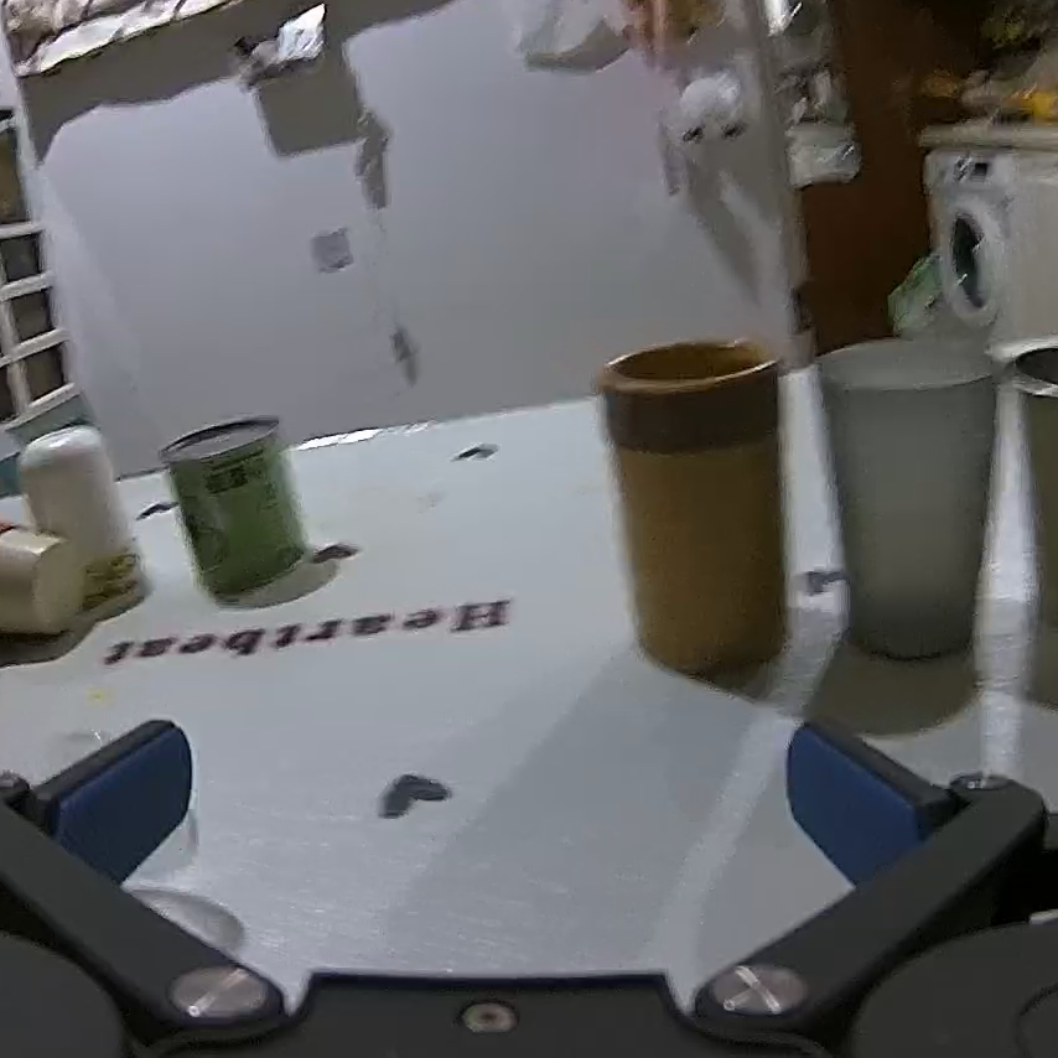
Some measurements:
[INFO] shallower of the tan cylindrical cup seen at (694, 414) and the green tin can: tan cylindrical cup
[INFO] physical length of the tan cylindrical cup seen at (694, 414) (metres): 0.13
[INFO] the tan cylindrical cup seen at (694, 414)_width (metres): 0.06
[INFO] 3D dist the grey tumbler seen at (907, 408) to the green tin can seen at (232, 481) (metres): 0.34
